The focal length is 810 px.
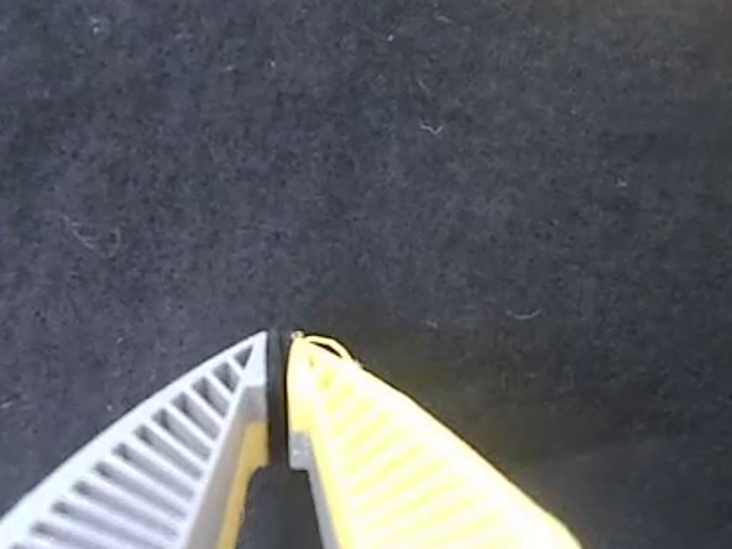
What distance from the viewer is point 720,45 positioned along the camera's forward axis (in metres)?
0.144

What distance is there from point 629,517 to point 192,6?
11.4cm

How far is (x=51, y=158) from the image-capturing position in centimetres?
13.7

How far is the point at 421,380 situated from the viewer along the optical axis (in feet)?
0.452

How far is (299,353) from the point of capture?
5.00 inches

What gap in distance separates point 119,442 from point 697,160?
0.105 m

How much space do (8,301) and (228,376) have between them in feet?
0.148

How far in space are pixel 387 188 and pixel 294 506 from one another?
5.5cm

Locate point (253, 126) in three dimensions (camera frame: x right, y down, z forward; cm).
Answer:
(-1.9, -2.6, 13.9)

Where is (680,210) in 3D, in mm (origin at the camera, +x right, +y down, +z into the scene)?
(53, -11, 142)

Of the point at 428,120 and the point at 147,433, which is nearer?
the point at 147,433

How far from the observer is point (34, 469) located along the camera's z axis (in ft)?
0.440

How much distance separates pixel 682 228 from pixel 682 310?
1.4 centimetres

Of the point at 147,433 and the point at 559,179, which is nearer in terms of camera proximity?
the point at 147,433

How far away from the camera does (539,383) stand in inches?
5.47

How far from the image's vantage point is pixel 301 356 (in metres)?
0.125

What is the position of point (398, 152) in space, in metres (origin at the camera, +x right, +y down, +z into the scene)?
(0.006, -0.021, 0.140)

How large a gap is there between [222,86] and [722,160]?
0.284 feet

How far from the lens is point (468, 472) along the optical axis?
0.318 ft

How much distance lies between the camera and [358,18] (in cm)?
14.1
